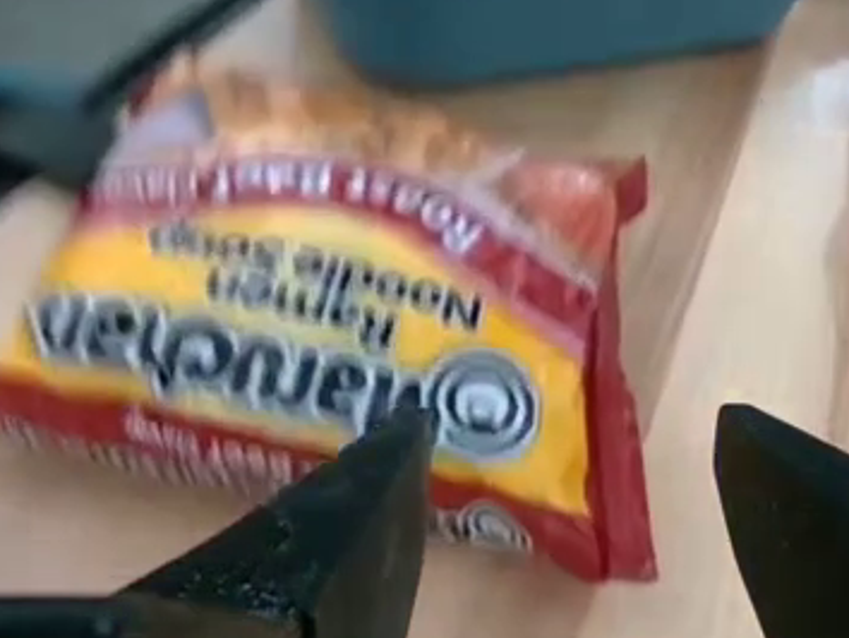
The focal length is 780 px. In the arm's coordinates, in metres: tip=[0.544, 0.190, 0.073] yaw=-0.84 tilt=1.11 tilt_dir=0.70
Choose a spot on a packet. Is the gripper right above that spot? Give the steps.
Packet: pixel (300, 324)
Spot straight below the gripper: (530, 615)
Gap right in the picture: about -0.047 m
Gap up in the picture: about 0.038 m
Picture right, in the arm's axes = (cos(yaw), sin(yaw)) = (cos(-0.84), sin(-0.84)) = (0.667, -0.745)
Picture up, in the arm's axes = (-sin(yaw), cos(yaw)) = (0.745, 0.667)
Move = gap right * picture right + gap up * picture up = -0.047 * (0.667, -0.745) + 0.038 * (0.745, 0.667) = (-0.003, 0.060) m
New position = tip + move = (0.544, 0.190) + (-0.003, 0.060) = (0.541, 0.250) m
Length of the move = sqrt((-0.003)^2 + 0.060^2) = 0.060 m
Lined up (within 0.02 m)? 0.060 >= 0.02, so no
